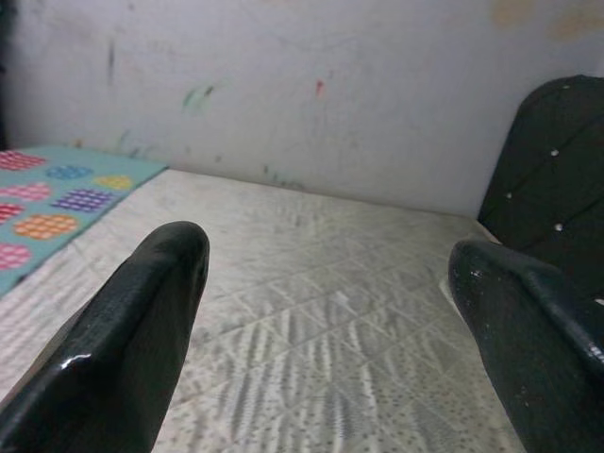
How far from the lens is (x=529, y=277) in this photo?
0.075 m

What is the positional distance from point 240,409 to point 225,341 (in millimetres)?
145

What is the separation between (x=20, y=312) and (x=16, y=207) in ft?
1.481

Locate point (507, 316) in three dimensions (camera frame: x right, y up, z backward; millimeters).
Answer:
(40, -18, -77)

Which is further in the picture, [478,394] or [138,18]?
[138,18]

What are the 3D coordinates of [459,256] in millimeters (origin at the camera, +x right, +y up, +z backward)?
(39, -8, -99)

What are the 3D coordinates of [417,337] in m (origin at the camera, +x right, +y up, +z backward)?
(0.230, -0.231, -0.795)

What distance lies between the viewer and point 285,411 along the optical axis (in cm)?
57.4

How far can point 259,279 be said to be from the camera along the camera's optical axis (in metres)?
0.883

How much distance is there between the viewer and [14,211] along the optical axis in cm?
97.0

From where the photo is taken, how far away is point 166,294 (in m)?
0.073

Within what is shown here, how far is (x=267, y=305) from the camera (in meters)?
0.803

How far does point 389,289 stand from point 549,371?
0.904m

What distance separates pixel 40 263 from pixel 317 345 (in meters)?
0.601

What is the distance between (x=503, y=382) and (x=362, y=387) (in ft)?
2.028

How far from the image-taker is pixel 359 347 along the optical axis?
734 mm

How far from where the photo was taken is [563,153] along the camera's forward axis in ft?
3.604

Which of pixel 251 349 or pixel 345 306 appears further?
pixel 345 306

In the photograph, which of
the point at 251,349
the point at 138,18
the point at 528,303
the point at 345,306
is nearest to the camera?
the point at 528,303

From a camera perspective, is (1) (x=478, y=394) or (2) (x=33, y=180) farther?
(2) (x=33, y=180)

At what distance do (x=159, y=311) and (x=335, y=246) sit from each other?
104.1cm

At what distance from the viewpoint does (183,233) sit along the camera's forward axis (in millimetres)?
91

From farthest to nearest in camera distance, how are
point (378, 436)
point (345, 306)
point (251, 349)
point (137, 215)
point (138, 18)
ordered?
point (138, 18) → point (137, 215) → point (345, 306) → point (251, 349) → point (378, 436)
